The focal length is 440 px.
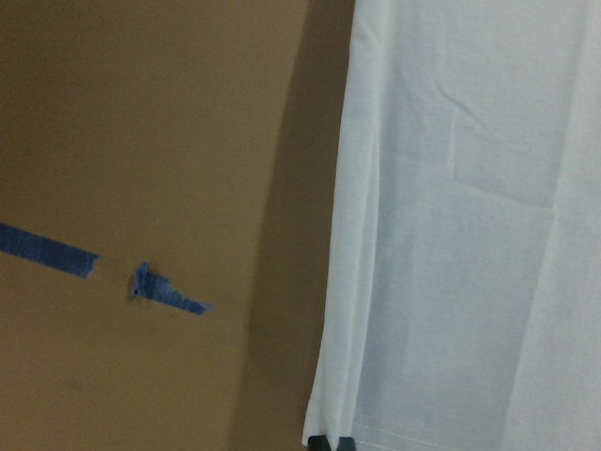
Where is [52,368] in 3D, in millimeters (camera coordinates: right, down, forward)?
(-96, 55, 169)

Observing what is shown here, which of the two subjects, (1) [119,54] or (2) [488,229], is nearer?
(1) [119,54]

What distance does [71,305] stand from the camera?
0.564ft

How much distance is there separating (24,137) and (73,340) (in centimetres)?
8.3

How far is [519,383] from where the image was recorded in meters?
0.211

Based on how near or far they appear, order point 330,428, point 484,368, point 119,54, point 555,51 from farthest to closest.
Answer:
point 555,51, point 484,368, point 119,54, point 330,428

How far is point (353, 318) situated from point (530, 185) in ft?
0.389

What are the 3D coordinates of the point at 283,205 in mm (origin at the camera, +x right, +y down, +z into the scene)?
(-8, -10, 192)

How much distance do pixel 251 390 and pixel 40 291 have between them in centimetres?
9.2

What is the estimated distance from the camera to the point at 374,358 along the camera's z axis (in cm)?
19.5

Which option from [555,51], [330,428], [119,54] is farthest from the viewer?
[555,51]

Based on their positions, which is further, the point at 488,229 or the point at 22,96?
the point at 488,229

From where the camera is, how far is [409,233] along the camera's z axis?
20.4cm

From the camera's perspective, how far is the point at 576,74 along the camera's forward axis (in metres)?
0.230

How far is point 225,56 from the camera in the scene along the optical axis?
192mm

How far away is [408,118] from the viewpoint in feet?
0.681

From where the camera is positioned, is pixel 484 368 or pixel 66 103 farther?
pixel 484 368

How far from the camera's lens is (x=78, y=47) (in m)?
0.180

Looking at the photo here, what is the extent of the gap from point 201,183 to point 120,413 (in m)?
0.098

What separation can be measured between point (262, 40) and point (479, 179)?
12.2cm

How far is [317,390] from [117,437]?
0.267 feet

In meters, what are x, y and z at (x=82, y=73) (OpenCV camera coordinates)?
(-0.090, -0.063, 0.179)

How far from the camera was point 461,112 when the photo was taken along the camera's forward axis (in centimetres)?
21.4
